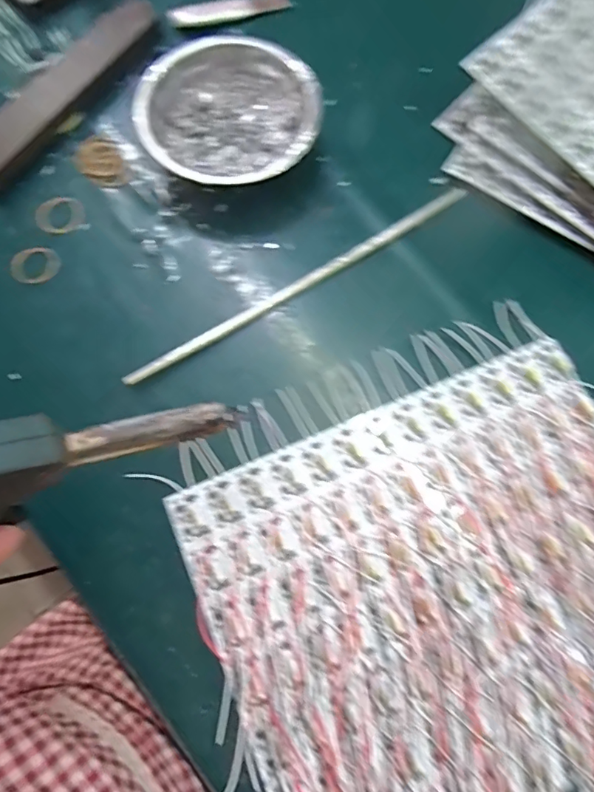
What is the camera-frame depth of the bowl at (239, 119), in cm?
37.1
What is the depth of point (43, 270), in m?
0.365
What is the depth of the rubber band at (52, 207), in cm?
37.5
